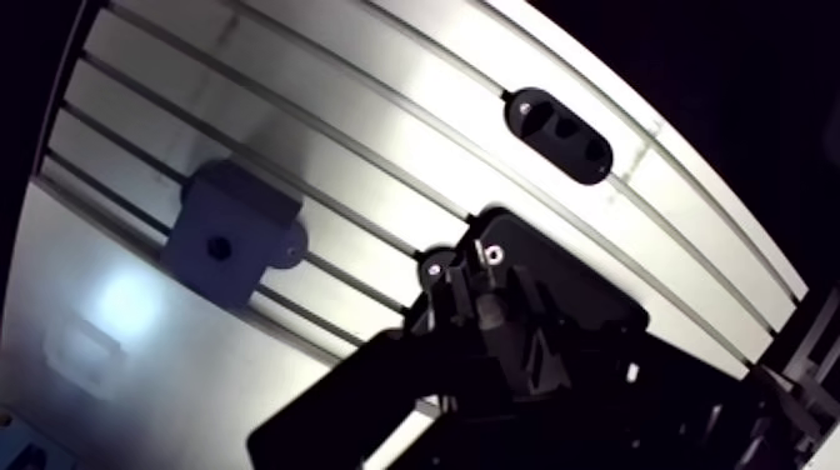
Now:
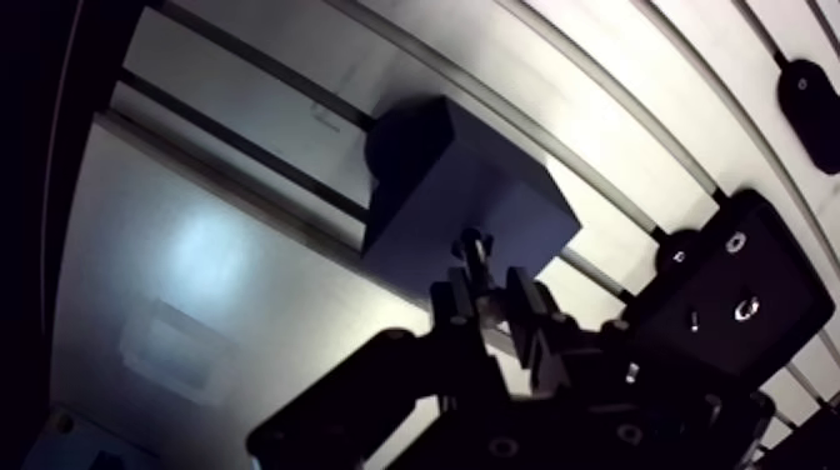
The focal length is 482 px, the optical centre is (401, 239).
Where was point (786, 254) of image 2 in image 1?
[568, 267]
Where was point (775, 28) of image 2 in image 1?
[493, 69]
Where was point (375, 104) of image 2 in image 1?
[187, 168]
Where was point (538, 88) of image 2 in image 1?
[288, 148]
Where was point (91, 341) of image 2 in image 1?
[26, 345]
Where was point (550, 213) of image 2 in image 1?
[263, 225]
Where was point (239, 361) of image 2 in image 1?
[122, 360]
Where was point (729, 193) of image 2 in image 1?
[476, 213]
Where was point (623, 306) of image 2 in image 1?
[402, 319]
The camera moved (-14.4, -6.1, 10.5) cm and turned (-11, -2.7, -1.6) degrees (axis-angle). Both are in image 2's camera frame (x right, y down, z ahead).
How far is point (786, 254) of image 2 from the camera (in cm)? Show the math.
In image 1: (568, 267)
Lens distortion: too large to triangulate
Depth: about 29.7 cm
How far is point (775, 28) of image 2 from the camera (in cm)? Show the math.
In image 1: (493, 69)
Lens distortion: too large to triangulate
Depth: about 21.2 cm
